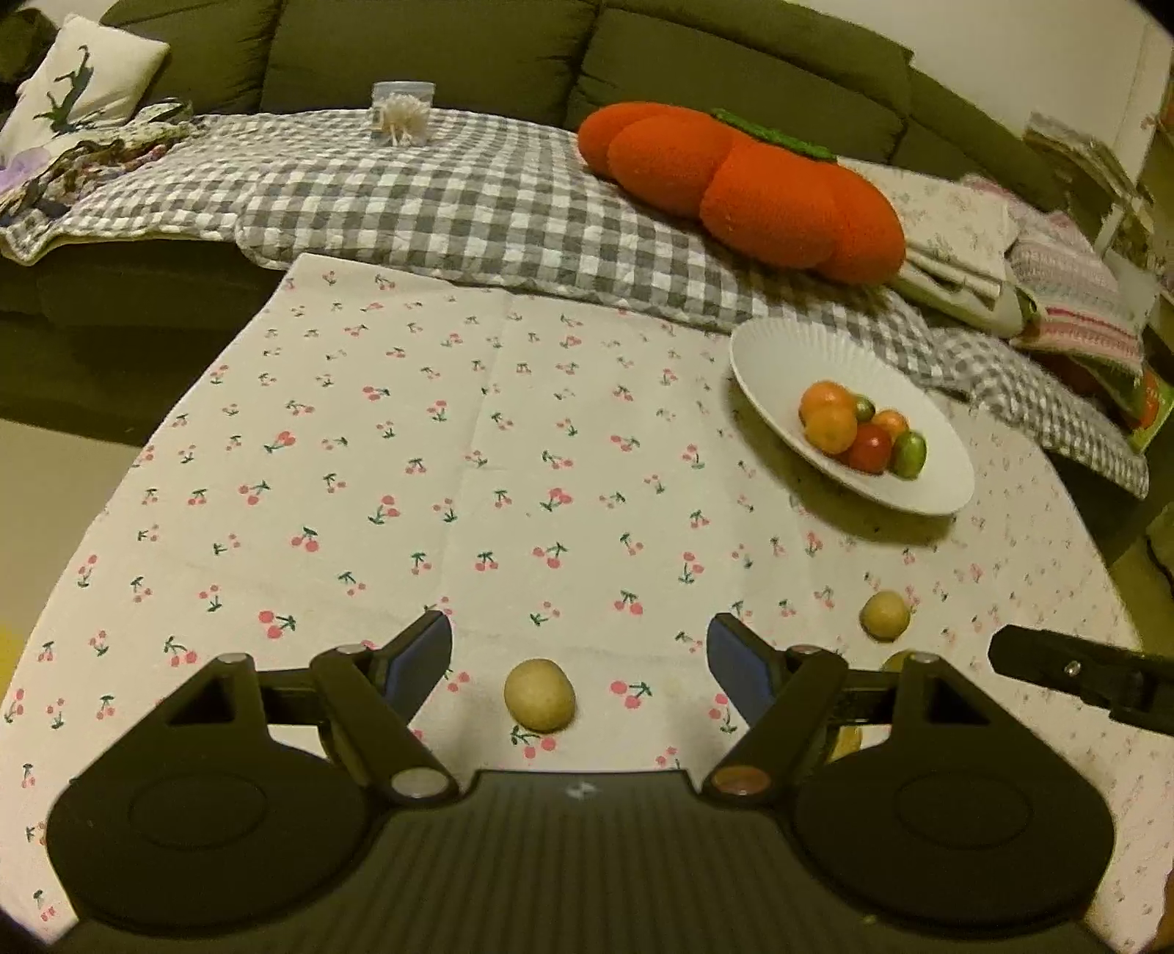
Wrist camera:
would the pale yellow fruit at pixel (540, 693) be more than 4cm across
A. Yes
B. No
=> B
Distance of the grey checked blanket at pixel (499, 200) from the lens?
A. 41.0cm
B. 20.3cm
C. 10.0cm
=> A
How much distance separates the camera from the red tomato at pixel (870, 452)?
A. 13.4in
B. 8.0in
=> A
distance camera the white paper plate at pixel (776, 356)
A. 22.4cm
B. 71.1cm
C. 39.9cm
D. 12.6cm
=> C
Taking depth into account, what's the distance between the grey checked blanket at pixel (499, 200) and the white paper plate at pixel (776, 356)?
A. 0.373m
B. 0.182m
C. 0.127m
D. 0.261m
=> D
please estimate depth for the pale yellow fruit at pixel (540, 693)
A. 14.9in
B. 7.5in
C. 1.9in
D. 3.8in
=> B
